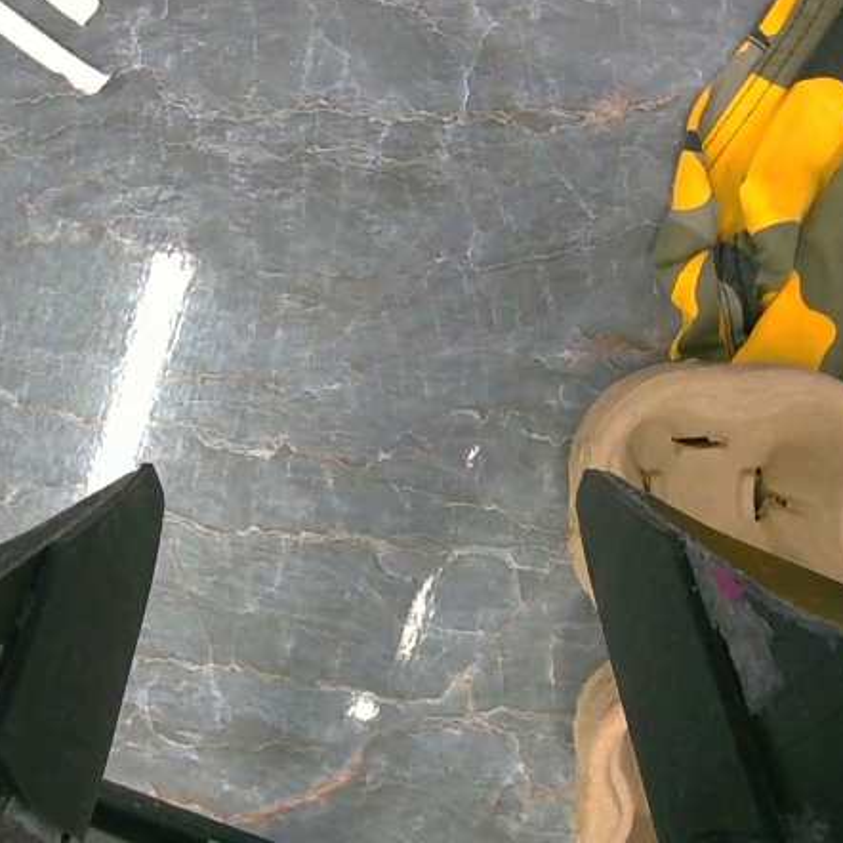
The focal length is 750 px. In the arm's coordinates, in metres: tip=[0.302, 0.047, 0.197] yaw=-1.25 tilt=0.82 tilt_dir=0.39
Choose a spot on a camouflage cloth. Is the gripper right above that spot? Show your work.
Camouflage cloth: pixel (824, 241)
Going straight down, the gripper lands at: (403, 412)
Offset right in the picture: about 0.166 m
Offset up in the picture: about 0.069 m
Picture right, in the arm's axes = (cos(yaw), sin(yaw)) = (cos(-1.25), sin(-1.25)) = (0.315, -0.949)
Picture up, in the arm's axes = (-sin(yaw), cos(yaw)) = (0.949, 0.315)
Move = offset right * picture right + offset up * picture up = 0.166 * (0.315, -0.949) + 0.069 * (0.949, 0.315) = (0.118, -0.136) m
Goal = tip + move = (0.302, 0.047) + (0.118, -0.136) = (0.420, -0.089) m
Length of the move = sqrt(0.118^2 + (-0.136)^2) = 0.180 m
Lined up (within 0.02 m)? 0.180 >= 0.02, so no
